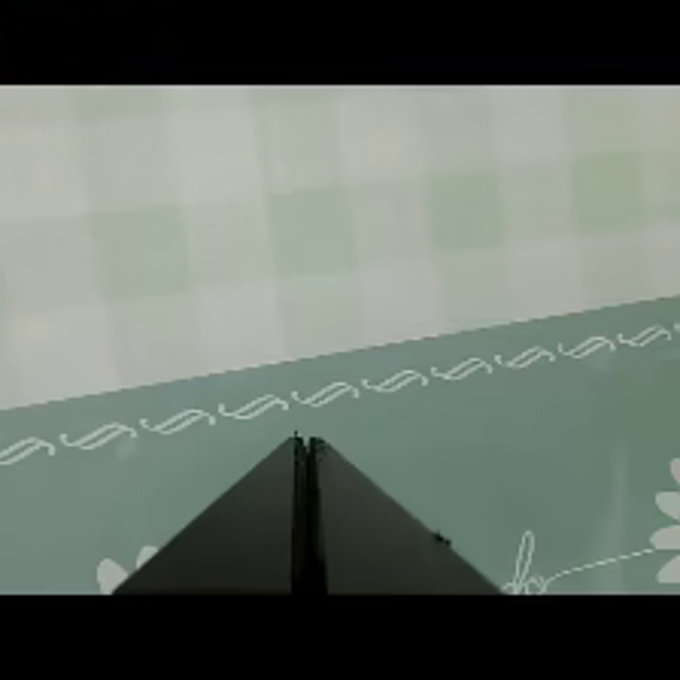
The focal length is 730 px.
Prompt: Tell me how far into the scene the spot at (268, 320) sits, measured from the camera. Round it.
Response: 14 inches

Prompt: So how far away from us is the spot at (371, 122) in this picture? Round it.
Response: 14 inches

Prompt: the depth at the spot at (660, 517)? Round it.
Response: 16 inches

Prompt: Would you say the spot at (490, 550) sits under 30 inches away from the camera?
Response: yes

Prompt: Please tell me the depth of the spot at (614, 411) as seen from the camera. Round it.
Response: 15 inches

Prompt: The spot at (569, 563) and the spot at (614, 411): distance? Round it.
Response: 3 inches

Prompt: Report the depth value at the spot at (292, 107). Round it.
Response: 13 inches

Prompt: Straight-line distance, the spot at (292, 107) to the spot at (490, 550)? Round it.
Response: 10 inches

